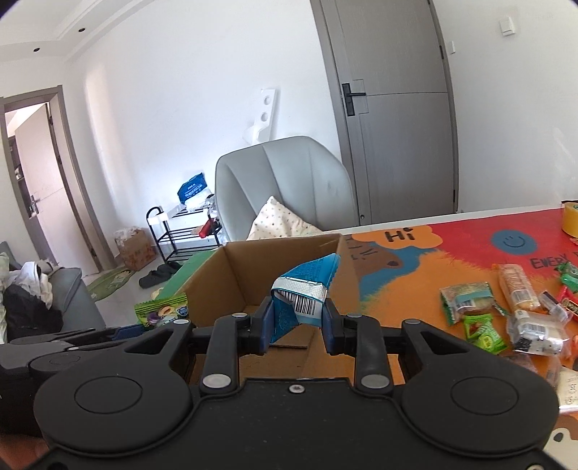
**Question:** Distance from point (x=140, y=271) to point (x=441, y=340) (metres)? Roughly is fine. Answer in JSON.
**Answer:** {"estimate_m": 2.5}

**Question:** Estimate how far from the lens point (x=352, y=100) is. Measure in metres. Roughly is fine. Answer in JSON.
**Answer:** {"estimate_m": 1.6}

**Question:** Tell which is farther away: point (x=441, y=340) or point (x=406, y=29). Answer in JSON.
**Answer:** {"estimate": "point (x=406, y=29)"}

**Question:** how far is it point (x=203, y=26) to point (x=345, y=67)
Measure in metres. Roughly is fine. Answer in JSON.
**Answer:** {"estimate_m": 1.1}

